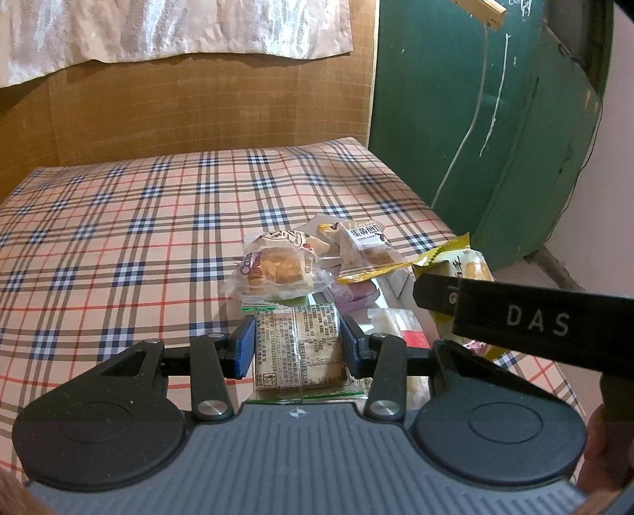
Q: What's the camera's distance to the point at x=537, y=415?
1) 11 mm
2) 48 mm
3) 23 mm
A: 2
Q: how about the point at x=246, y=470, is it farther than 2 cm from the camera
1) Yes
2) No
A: 1
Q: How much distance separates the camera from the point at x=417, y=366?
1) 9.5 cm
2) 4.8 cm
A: 1
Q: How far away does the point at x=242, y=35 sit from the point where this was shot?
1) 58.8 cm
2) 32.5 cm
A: 1
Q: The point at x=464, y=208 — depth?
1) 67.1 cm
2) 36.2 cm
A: 1
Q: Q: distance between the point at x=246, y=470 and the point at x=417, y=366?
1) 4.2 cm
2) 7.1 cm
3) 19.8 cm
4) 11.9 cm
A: 2
